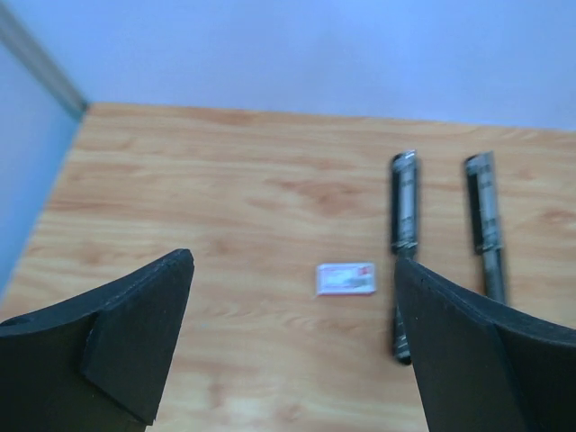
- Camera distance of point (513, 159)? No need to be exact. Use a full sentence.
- Judging by eye, point (513, 159) is 51 cm from the camera.
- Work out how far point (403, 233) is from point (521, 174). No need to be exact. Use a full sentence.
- As the crow flies, point (403, 233) to point (521, 174) is 21 cm.
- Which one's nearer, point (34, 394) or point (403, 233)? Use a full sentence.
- Comparing point (34, 394) with point (403, 233), the nearer to the camera is point (34, 394).
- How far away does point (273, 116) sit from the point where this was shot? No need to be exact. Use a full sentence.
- The camera sees point (273, 116) at a depth of 58 cm.
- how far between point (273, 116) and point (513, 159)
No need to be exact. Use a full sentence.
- The real-world distance between point (273, 116) and point (513, 159) is approximately 37 cm.
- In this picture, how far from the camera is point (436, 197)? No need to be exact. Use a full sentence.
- From where the picture was taken, point (436, 197) is about 50 cm away.
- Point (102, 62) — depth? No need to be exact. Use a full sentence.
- The estimated depth of point (102, 62) from the camera is 53 cm.
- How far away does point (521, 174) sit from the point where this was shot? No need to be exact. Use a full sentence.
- Point (521, 174) has a depth from the camera of 50 cm.
